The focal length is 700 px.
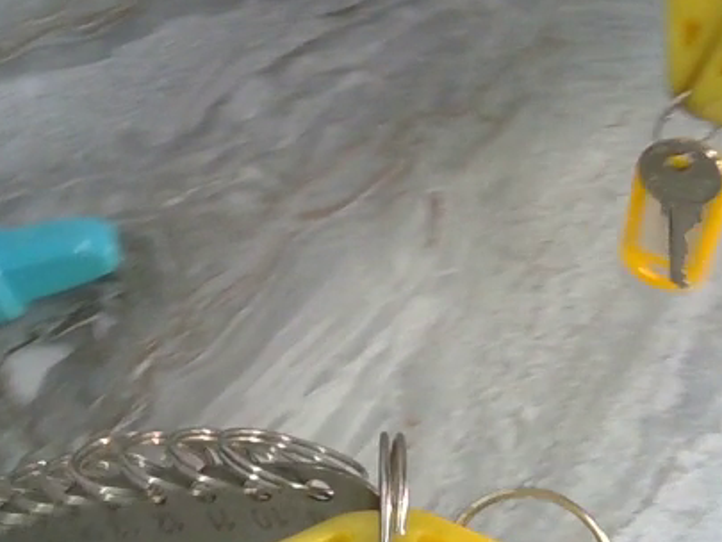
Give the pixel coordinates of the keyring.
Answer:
(95, 475)

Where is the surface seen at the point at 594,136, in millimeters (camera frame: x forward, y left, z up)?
(275, -92, 53)

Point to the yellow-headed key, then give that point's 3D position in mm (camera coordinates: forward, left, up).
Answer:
(676,218), at (164, -75, 12)

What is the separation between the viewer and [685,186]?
6.33 inches

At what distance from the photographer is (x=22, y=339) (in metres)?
0.239

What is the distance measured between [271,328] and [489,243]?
8.4cm

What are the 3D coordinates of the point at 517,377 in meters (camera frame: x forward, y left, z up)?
(0.229, -0.052, -0.035)

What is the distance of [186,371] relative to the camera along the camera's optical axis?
0.232m

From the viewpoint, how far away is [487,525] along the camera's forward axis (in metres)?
0.208

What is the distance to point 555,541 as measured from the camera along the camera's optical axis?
20.5 centimetres

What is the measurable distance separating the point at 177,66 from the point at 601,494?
0.232 meters

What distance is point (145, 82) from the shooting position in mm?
293

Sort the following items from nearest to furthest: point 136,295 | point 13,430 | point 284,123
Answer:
point 13,430, point 136,295, point 284,123

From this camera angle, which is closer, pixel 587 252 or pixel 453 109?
pixel 587 252

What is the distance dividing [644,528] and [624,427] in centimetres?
3.1

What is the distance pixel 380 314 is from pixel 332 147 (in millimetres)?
74

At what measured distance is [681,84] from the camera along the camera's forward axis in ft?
0.462

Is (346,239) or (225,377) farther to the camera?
(346,239)

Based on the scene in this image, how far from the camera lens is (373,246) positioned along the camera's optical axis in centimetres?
25.4
